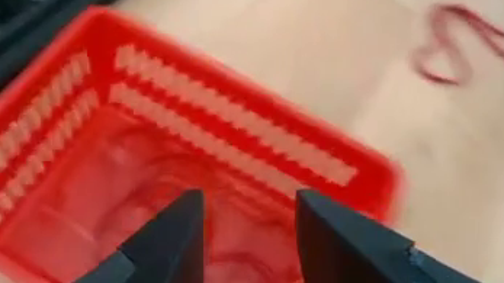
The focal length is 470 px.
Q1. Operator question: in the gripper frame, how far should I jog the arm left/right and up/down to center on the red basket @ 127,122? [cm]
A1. Move 5.2 cm to the left and 2.0 cm down.

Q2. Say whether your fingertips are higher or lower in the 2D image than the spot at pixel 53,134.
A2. The fingertips are lower in the 2D image.

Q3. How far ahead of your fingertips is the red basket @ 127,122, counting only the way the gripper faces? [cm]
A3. 13.2 cm in the pointing direction.

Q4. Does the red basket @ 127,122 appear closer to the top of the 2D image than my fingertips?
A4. Yes.

